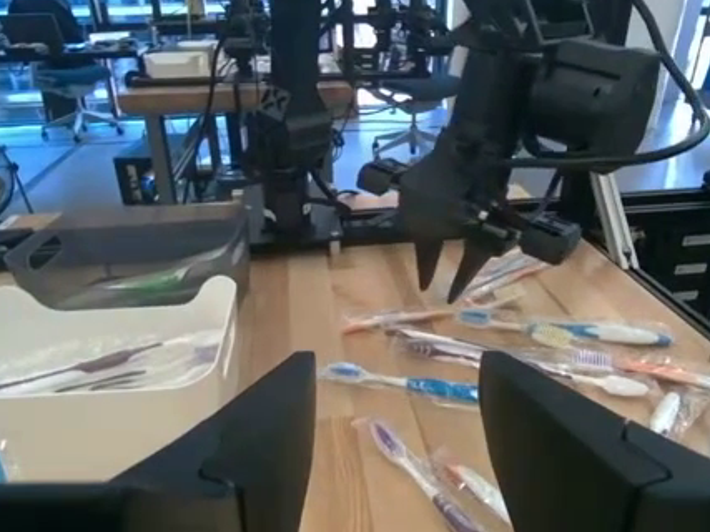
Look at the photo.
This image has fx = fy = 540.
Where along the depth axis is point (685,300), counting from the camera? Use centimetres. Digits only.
73.6

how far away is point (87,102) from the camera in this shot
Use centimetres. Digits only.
382.0

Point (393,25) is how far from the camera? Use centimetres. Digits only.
222.3

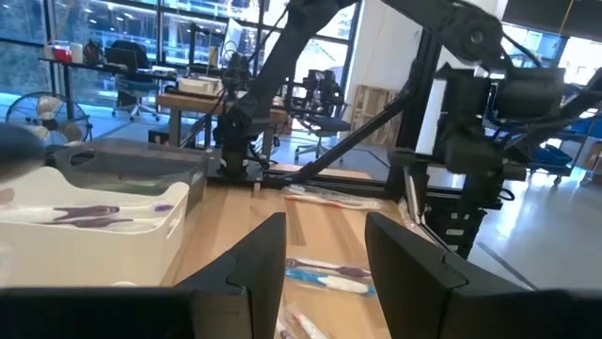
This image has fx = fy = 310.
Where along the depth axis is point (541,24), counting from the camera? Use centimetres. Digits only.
418.1

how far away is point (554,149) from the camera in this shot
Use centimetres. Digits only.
442.1

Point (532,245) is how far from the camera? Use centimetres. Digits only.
262.5

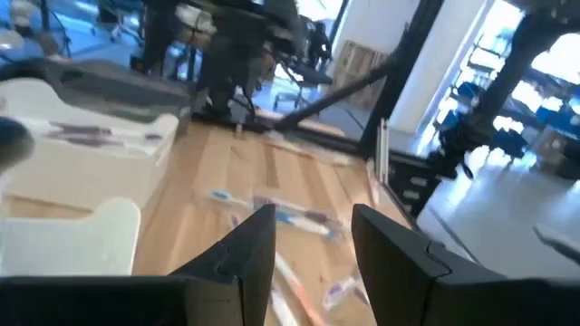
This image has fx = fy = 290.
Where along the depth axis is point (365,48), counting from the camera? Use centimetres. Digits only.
449.3

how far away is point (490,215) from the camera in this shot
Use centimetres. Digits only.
293.0

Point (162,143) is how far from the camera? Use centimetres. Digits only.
34.0

